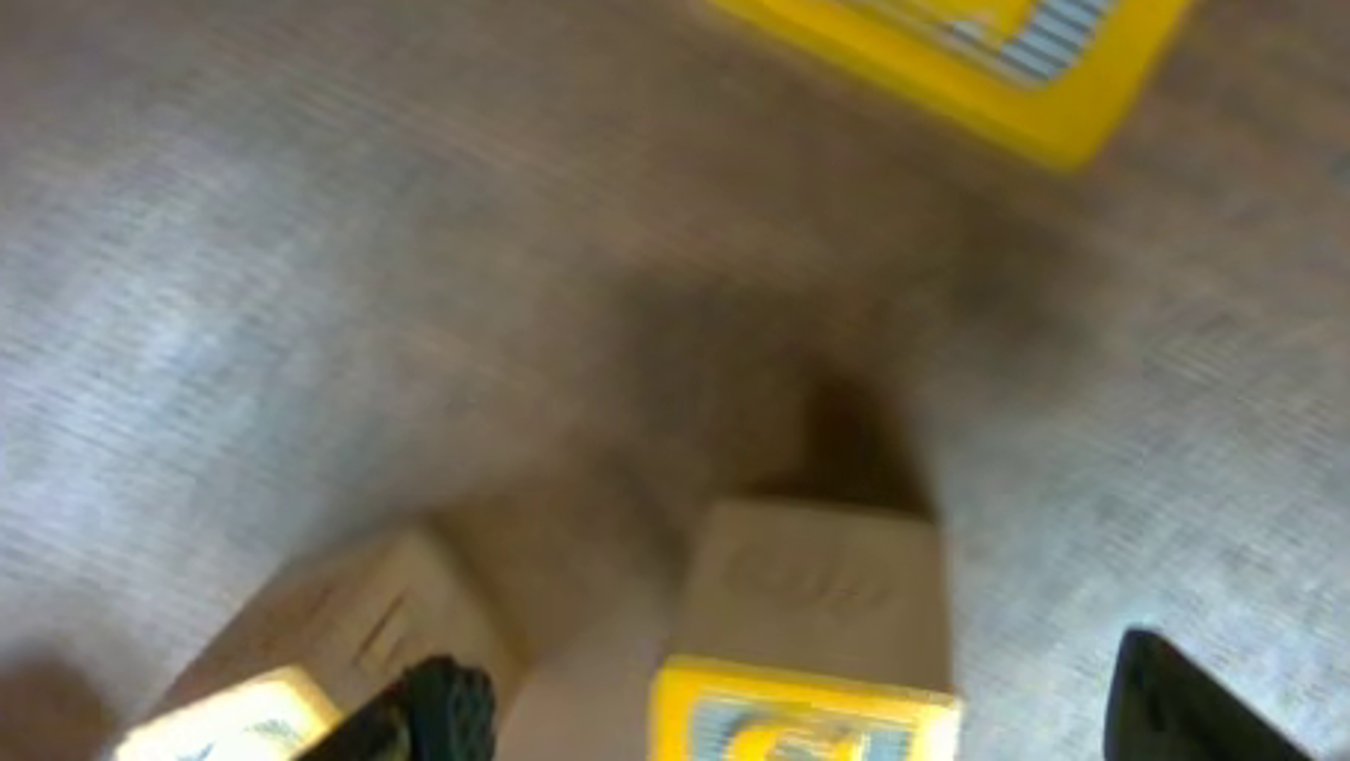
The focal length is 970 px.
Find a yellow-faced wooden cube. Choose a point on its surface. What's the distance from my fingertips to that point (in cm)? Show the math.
Where the fingertips would meet: at (755, 706), depth ≈ 9.5 cm
Yellow-faced wooden cube: at (806, 709), depth ≈ 9.6 cm
Ahead = object depth − fingertip depth = 9.6 − 9.5 = 0.1 cm
Right of the fingertips ≈ 0.5 cm
Down from the fingertips ≈ 0.1 cm
Total distance = √(ahead² + right² + down²) = √(0.1² + 0.5² + 0.1²) = 0.5 cm
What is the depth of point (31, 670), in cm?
16.0
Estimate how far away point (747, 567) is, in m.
0.110
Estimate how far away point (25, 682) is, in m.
0.162
